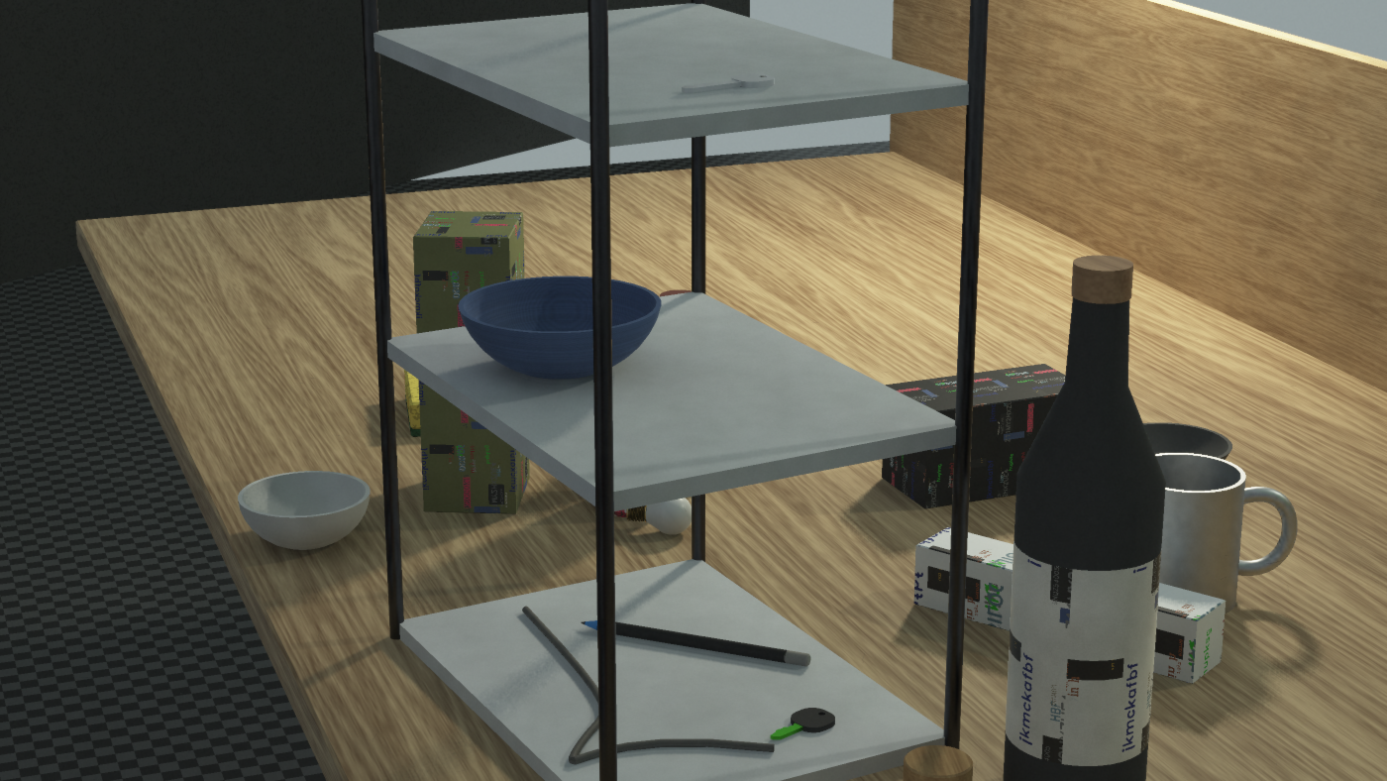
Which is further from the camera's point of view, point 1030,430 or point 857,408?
point 1030,430

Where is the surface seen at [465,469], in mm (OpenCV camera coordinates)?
(-162, 56, 1666)

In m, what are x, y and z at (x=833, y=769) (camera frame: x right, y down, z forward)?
(0.077, 0.208, 1.288)

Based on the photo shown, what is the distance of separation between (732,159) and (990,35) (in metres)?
3.841

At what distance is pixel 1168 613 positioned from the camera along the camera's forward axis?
4.617 feet

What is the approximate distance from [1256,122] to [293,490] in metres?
0.929

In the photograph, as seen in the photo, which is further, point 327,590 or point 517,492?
point 517,492

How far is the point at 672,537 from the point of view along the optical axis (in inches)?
64.27

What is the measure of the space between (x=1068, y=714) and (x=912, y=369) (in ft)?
2.615

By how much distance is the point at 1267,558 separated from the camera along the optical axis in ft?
4.994

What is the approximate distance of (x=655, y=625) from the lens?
57.70 inches

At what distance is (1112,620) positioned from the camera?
1.200 m

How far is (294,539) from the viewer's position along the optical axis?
158.9 centimetres

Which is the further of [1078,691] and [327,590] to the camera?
[327,590]

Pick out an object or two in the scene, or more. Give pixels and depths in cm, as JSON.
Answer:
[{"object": "bowl", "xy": [555, 314], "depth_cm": 140.1}, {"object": "pen", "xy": [708, 643], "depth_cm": 142.7}]

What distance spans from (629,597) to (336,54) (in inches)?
177.39

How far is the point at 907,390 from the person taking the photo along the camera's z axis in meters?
1.708

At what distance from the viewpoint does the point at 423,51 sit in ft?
4.251
